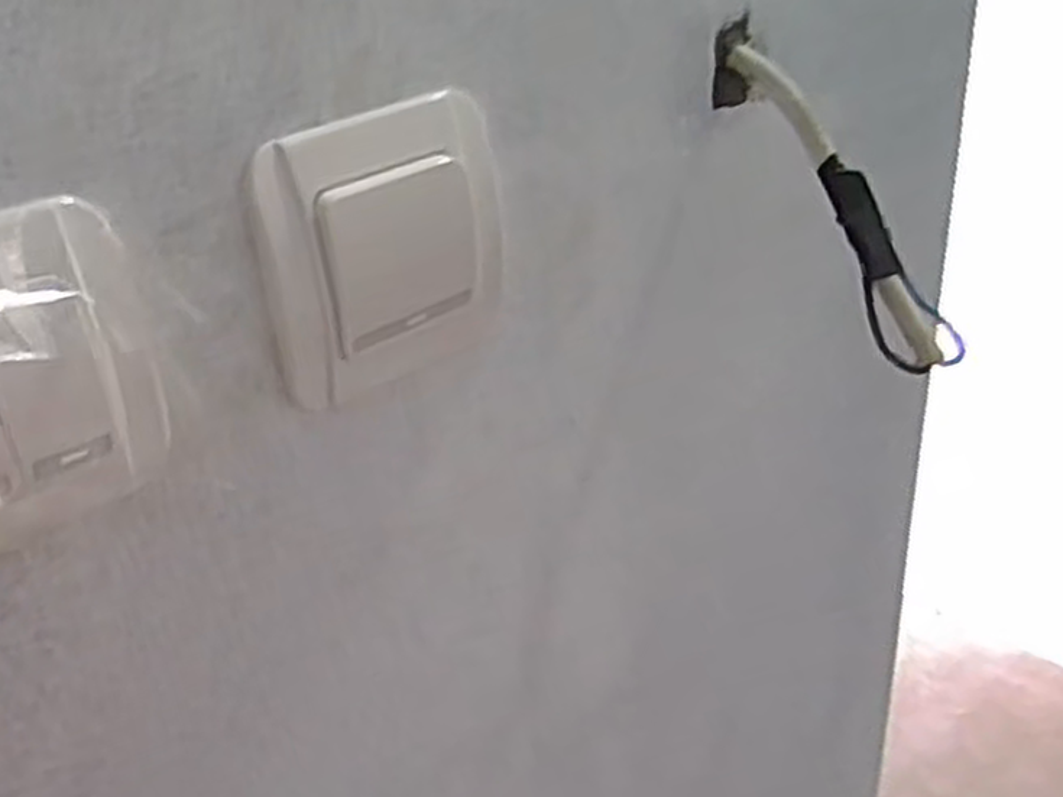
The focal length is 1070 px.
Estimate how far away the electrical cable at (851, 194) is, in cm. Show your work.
Endpoints: (716, 32), (946, 370)
Physical size ~ 14.9 cm
Size in pixels = sqrt((946 - 716)**2 + (370 - 32)**2) = 409 px
Distance = focal length * physical size / size in pixels = 1070 * 14.9 / 409 = 39.0 cm
